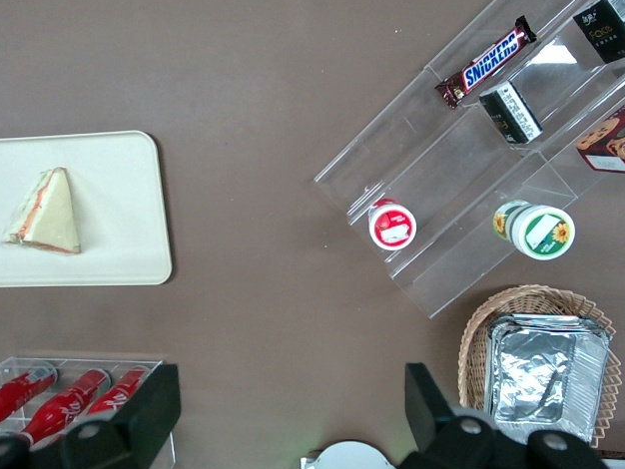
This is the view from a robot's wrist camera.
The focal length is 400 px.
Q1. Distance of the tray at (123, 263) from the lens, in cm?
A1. Roughly 66.0 centimetres.

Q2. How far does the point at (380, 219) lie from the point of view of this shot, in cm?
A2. It's 42.1 centimetres away.

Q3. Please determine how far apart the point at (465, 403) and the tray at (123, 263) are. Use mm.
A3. I'd say 591 millimetres.

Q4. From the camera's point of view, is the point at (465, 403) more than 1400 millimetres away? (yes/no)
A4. No.

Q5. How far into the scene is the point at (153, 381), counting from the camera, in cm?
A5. That's 13.0 centimetres.

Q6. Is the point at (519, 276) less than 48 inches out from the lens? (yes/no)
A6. Yes.

